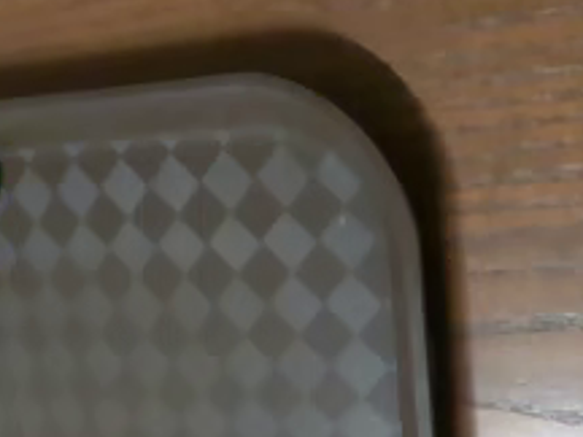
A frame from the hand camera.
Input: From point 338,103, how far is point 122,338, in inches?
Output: 4.0 inches
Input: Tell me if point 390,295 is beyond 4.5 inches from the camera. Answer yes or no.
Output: yes
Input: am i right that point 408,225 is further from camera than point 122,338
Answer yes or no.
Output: no
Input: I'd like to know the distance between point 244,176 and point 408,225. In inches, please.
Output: 2.0 inches
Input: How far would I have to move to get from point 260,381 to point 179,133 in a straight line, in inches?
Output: 2.9 inches
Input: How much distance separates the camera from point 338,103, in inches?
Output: 9.3 inches
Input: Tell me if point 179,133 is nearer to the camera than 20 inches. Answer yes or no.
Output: yes
